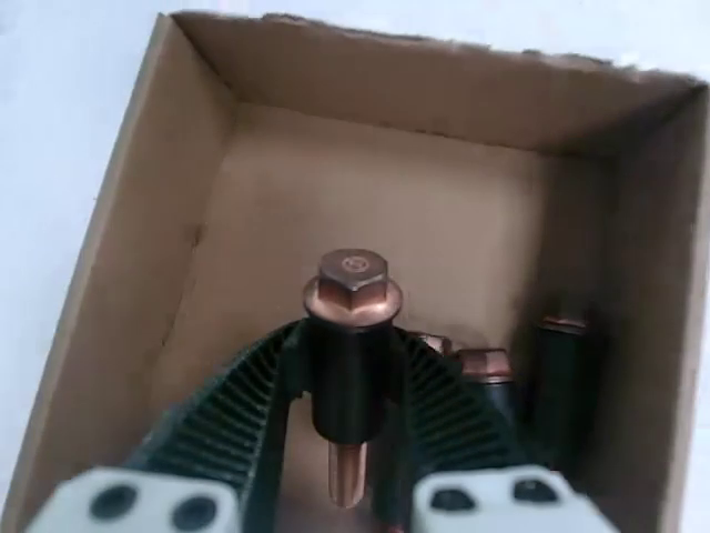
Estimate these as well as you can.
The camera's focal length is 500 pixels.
<question>Find the depth of the sleeved bolt @ column 352, row 291.</question>
<answer>The sleeved bolt @ column 352, row 291 sits 113 mm from the camera.</answer>
<question>I need to know which is nearer the camera, the spot at pixel column 32, row 494 or the spot at pixel column 570, row 100.</question>
<answer>Comparing how far the spot at pixel column 32, row 494 and the spot at pixel column 570, row 100 are from the camera, the nearer is the spot at pixel column 32, row 494.</answer>
<question>Which is more close to camera, the spot at pixel column 649, row 88 or the spot at pixel column 294, row 428?</question>
<answer>Of the two, the spot at pixel column 649, row 88 and the spot at pixel column 294, row 428, the one nearest the camera is the spot at pixel column 649, row 88.</answer>
<question>Estimate the distance that separates the spot at pixel column 32, row 494 and the sleeved bolt @ column 352, row 291.</question>
<answer>The distance separating the spot at pixel column 32, row 494 and the sleeved bolt @ column 352, row 291 is roughly 105 mm.</answer>
<question>How far off is the spot at pixel column 27, row 475 from whoever took this picture?</question>
<answer>The picture puts the spot at pixel column 27, row 475 at a depth of 132 mm.</answer>
<question>Could you work out the distance between the spot at pixel column 294, row 428 and the spot at pixel column 570, row 100?</question>
<answer>distance from the spot at pixel column 294, row 428 to the spot at pixel column 570, row 100 is roughly 142 mm</answer>
<question>The spot at pixel column 311, row 120 or the spot at pixel column 19, row 488, farther from camera?</question>
<answer>Of the two, the spot at pixel column 311, row 120 and the spot at pixel column 19, row 488, the farther is the spot at pixel column 311, row 120.</answer>
<question>In the actual world, the spot at pixel column 649, row 88 is how far from the spot at pixel column 311, row 120?</question>
<answer>As the crow flies, the spot at pixel column 649, row 88 to the spot at pixel column 311, row 120 is 119 mm.</answer>
